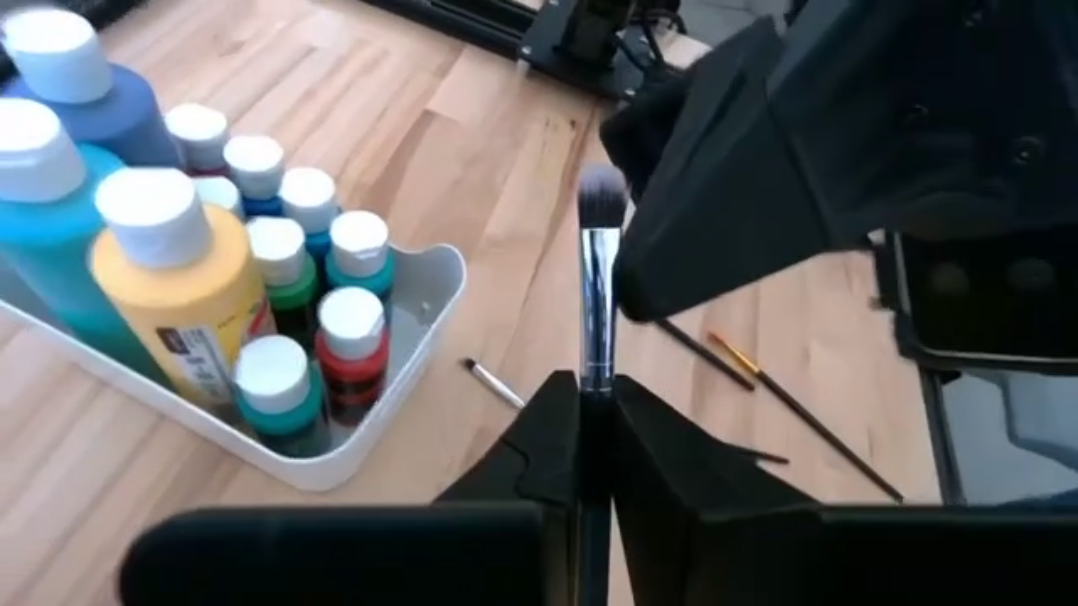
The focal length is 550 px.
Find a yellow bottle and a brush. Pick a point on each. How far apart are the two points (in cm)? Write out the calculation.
Yellow bottle: at (174, 268), depth ≈ 18.5 cm
Brush: at (747, 362), depth ≈ 41.0 cm
Offset across the image ≈ 28.5 cm
Depth offset = 41.0 − 18.5 = 22.5 cm
Straight-line distance = √(offset across the image² + depth offset²) = √(28.5² + 22.5²) = 36.3 cm
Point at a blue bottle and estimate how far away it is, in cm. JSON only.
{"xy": [98, 95], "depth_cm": 21.2}
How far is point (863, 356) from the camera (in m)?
0.450
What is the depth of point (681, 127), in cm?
11.4
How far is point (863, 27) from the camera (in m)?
0.093
